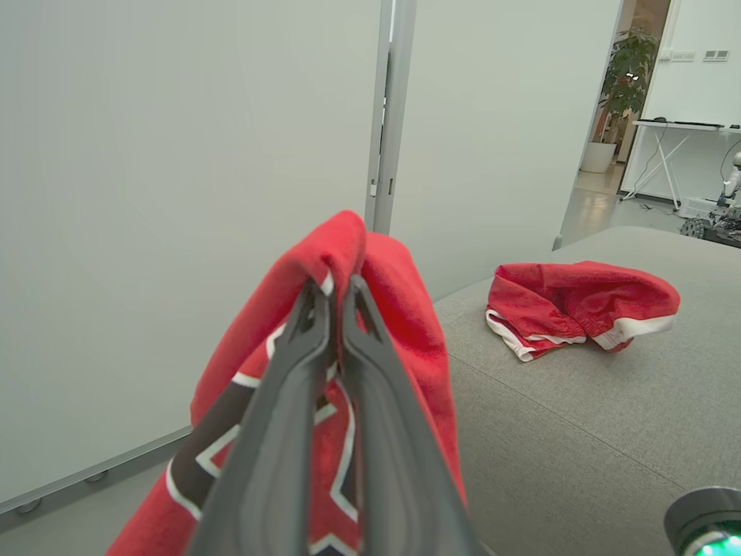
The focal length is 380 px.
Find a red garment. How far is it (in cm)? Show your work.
Location: (557, 303)
Endpoints: (581, 262), (584, 341)
Size in pixels = √((584 − 581)² + (341 − 262)²) = 79 px
Real size ≈ 9.9 cm
Depth = focal length × real size ÷ size in pixels = 380 × 9.9 ÷ 79 = 47.6 cm
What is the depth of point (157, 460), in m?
0.683
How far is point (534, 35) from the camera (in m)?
0.898
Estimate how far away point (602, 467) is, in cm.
36.4
